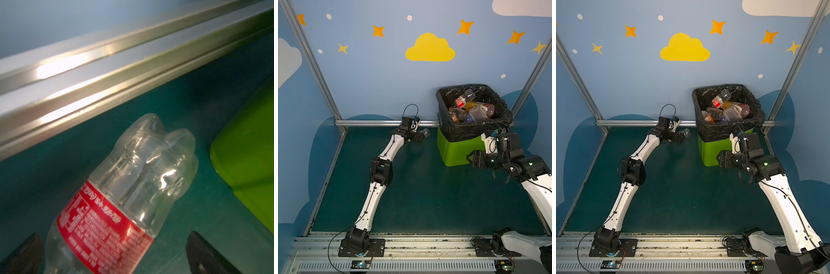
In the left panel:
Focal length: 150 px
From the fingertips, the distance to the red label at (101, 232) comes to 0.014 m.
